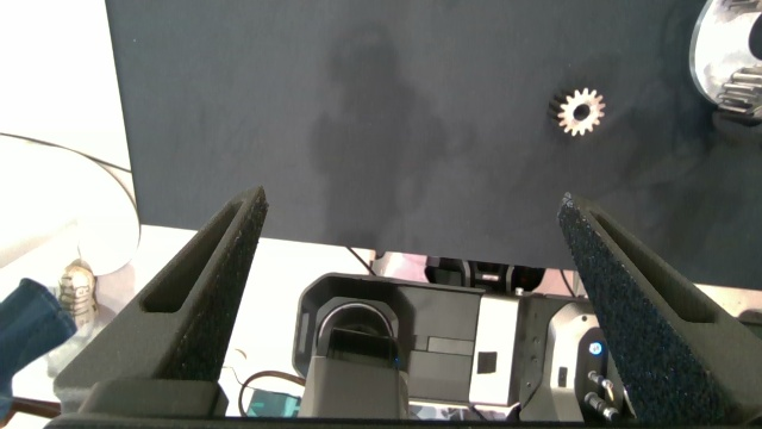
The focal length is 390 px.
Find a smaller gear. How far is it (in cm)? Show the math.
Location: (578, 106)
Opposite edges: (572, 93), (587, 131)
Apparent size = sqrt((587 - 572)^2 + (131 - 93)^2) = 41 px
True size ≈ 3.8 cm
Distance from the camera = focal length * true size / apparent size = 390 * 3.8 / 41 = 36.1 cm
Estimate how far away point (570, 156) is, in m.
0.388
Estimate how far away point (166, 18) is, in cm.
33.5
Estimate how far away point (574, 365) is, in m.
0.519
